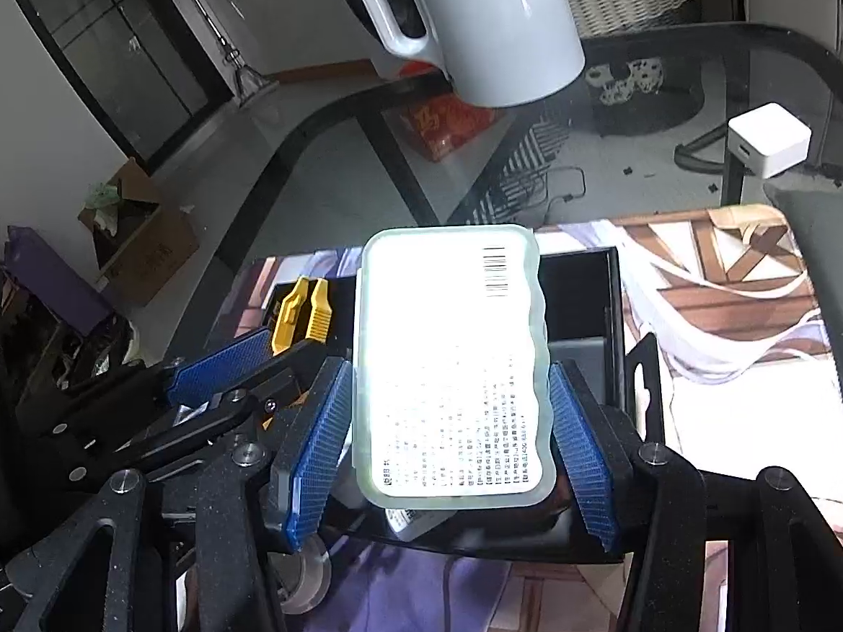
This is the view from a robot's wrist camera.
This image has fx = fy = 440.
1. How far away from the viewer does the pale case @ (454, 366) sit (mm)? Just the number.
110
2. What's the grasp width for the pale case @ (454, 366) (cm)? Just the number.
5.1
